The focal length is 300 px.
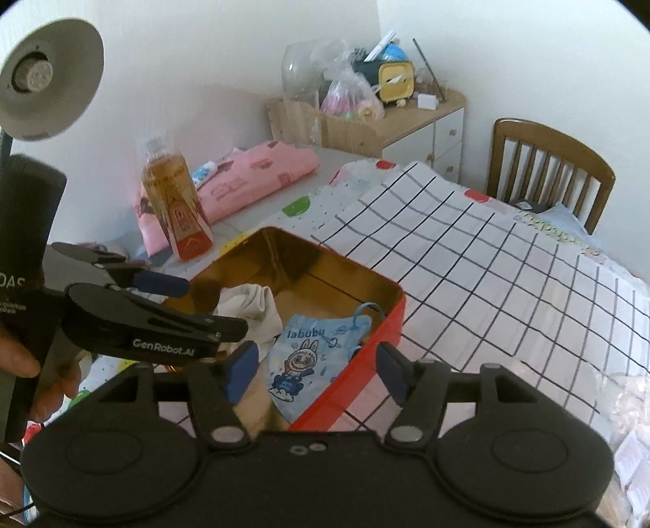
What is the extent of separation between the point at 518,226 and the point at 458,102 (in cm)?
71.0

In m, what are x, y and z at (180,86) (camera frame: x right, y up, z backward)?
(-0.310, 0.427, -0.532)

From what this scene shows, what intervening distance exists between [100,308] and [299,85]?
700 mm

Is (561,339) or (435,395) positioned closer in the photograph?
(435,395)

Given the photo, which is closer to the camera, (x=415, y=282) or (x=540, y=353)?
(x=540, y=353)

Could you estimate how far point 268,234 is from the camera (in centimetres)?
33.9

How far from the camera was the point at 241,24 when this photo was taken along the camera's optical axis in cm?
54.0

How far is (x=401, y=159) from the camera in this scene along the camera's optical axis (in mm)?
665

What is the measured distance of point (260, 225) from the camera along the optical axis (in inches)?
17.65

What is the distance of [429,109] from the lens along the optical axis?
765mm

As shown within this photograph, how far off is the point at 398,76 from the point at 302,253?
75.2cm

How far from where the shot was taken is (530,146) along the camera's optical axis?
75.5 cm

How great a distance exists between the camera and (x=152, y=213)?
1.601 feet

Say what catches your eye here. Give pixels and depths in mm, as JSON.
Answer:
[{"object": "blue face mask", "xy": [313, 358], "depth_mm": 262}]

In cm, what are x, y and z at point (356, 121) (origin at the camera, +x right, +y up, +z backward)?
(8.3, 33.3, -58.7)

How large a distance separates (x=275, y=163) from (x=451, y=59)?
2.633 ft

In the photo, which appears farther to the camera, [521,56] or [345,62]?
[521,56]

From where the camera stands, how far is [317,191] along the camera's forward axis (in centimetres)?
50.1
